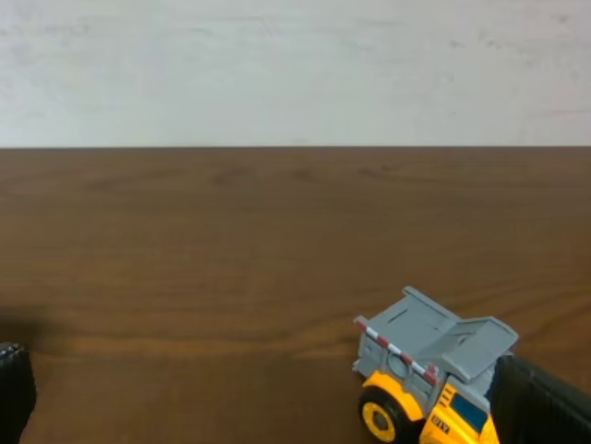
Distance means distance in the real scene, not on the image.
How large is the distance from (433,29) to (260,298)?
0.387 meters

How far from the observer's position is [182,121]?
22.97 inches

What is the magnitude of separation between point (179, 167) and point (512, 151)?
1.381 feet

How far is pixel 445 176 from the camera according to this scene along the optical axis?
1.878 feet

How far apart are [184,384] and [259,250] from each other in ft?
0.495

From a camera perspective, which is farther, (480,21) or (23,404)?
(480,21)

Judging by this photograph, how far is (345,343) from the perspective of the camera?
1.108 feet

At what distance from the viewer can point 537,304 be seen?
386 millimetres

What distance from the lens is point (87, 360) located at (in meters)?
0.308

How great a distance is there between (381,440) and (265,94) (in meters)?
0.419

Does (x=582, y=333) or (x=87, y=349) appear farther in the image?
(x=582, y=333)

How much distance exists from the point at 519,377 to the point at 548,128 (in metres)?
0.649

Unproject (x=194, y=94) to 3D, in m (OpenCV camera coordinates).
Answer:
(-0.120, -0.152, 0.568)

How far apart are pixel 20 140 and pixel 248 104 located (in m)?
0.284

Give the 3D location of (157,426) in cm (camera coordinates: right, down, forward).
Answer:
(-7.9, 11.6, 27.2)

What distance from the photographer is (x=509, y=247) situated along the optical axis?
0.452 m

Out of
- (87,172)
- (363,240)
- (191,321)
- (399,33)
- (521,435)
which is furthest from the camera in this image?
(399,33)

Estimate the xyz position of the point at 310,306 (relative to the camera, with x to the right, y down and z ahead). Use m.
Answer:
(0.010, 0.063, 0.368)

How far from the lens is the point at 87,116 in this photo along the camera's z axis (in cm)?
56.5

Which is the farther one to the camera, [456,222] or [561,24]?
[561,24]

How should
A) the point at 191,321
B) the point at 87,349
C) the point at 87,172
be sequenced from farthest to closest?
the point at 87,172 → the point at 191,321 → the point at 87,349

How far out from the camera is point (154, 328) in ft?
1.105

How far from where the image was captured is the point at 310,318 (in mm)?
357
